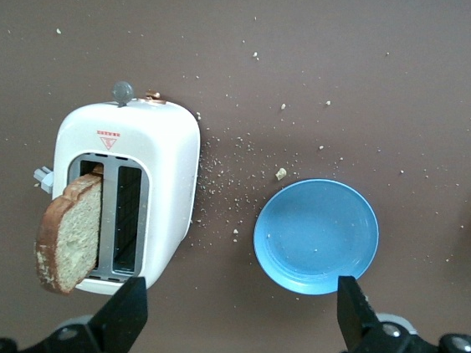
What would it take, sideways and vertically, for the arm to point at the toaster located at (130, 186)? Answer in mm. left: 151 millimeters, then up: 11 millimeters
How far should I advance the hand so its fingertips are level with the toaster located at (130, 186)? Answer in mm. 228 millimeters
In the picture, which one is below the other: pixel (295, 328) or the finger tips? pixel (295, 328)
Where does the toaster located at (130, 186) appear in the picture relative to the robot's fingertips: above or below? above
